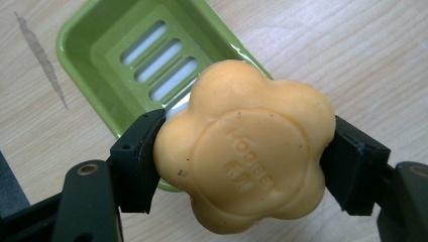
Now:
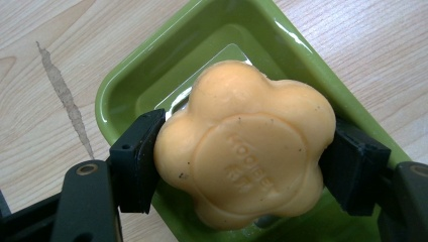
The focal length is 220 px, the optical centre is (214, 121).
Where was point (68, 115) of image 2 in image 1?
[43, 69]
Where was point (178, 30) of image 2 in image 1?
out of view
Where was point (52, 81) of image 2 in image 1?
[30, 43]
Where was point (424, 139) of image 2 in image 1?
[303, 68]
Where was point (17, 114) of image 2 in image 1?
[2, 71]
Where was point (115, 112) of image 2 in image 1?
[72, 54]
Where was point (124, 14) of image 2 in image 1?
out of view
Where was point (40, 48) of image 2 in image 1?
[18, 17]
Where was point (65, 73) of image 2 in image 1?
[39, 36]
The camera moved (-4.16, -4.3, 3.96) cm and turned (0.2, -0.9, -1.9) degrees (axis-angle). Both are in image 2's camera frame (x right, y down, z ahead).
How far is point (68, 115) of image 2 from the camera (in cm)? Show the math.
In image 1: (43, 69)
Lens distortion: small
With the camera's turn undone = (43, 69) rotated by (-0.2, 0.9, 1.9) degrees = (50, 65)
Parallax in y = 65 - 115 = -50 px
Pixels from centre = 65 - 121 = -56 px
Depth = (focal length · move down - pixels from centre · move ahead) / parallax = (220 · (-4.3) - (-56) · 3.96) / (-50) = (-946 - (-221.76)) / (-50) = -724.24 / (-50) = 14.5 cm
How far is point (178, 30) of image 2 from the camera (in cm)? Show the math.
In image 1: out of view, so can't triangulate
Depth by eye ≈ 9.5 cm
